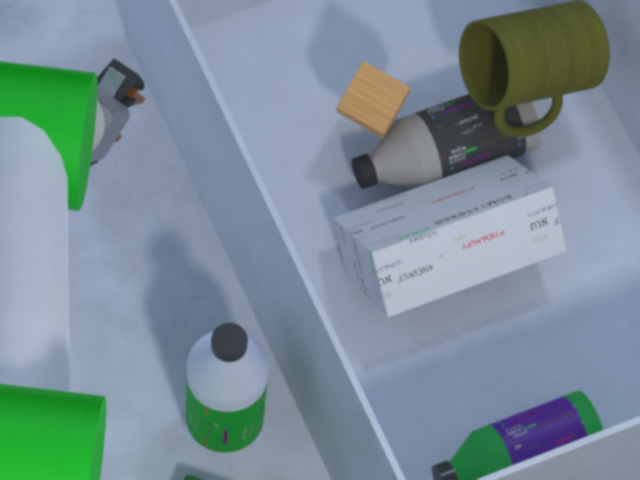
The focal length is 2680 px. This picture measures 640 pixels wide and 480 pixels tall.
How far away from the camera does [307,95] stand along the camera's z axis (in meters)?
2.50

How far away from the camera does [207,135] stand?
2.33 metres

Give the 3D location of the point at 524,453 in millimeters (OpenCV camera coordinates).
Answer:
(174, 182, 2286)

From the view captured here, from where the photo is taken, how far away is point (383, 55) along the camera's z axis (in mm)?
2528

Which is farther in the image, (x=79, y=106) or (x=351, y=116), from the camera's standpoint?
(x=351, y=116)

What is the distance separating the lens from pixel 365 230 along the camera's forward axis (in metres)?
2.35

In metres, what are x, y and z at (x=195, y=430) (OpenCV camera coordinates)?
(-0.107, 0.164, 2.305)

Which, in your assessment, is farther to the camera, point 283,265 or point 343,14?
point 343,14

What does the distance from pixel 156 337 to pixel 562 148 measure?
422 mm

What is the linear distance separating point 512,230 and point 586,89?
16.2 cm

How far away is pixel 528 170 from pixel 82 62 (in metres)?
0.44

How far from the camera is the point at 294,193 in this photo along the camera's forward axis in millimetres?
2454

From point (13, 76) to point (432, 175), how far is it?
0.60 m

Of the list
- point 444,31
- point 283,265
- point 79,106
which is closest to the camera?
point 79,106

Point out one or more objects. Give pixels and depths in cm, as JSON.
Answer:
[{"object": "bottle", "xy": [443, 144], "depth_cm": 241.1}, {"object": "box", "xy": [450, 235], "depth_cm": 232.4}]

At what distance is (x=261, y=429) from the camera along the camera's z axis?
7.650ft

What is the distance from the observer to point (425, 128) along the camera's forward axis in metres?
2.41

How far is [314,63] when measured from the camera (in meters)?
2.52
